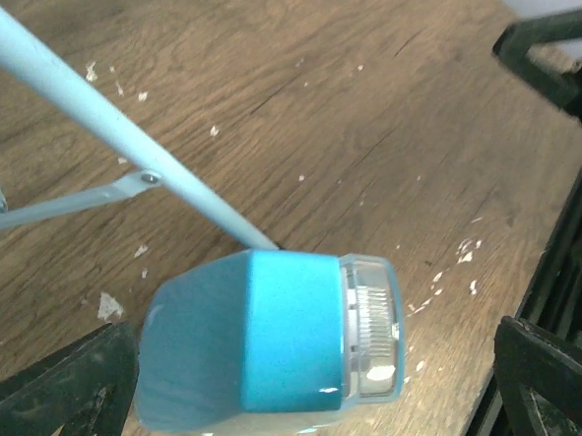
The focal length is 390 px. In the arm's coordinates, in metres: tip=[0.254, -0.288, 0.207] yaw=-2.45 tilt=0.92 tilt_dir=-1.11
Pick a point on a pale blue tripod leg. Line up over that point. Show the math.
Pale blue tripod leg: at (21, 54)
Where the gripper would land: (315, 343)
Gap right in the picture ≈ -0.085 m
Gap up in the picture ≈ 0.074 m
Picture right, in the arm's axes = (cos(yaw), sin(yaw)) = (cos(-2.45), sin(-2.45)) = (-0.770, -0.638)
Picture up, in the arm's axes = (-sin(yaw), cos(yaw)) = (0.638, -0.770)
Move = gap right · picture right + gap up · picture up = -0.085 · (-0.770, -0.638) + 0.074 · (0.638, -0.770) = (0.113, -0.003) m
New position = tip + move = (0.254, -0.288) + (0.113, -0.003) = (0.367, -0.291) m
Length of the move = √(0.113² + (-0.003)²) = 0.113 m
Lined up to begin with (within 0.02 m)? 0.113 ≥ 0.02, so no
